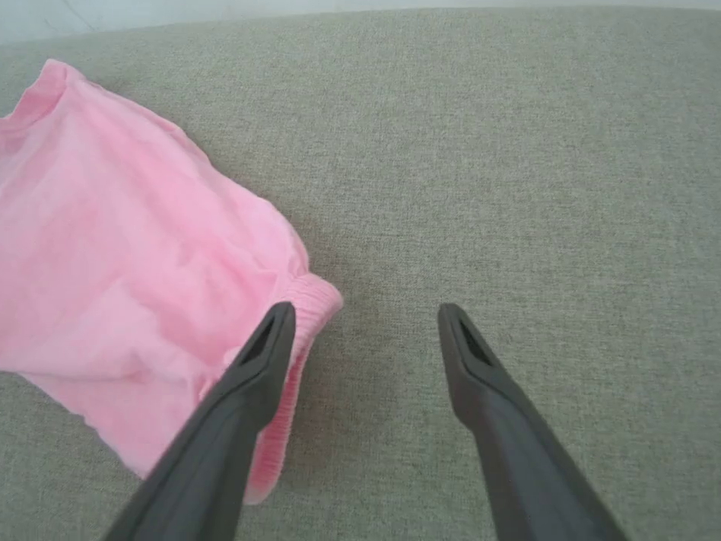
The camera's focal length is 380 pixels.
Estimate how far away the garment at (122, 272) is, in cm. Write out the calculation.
Real size ~ 15.1 cm
Endpoints: (40, 387), (206, 157)
Size in the image = sqrt((206 - 40)**2 + (387 - 157)**2) = 284 px
Distance = focal length * real size / size in the image = 380 * 15.1 / 284 = 20.2 cm
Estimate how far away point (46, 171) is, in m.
0.238
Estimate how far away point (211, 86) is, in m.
0.287
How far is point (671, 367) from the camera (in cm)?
16.9
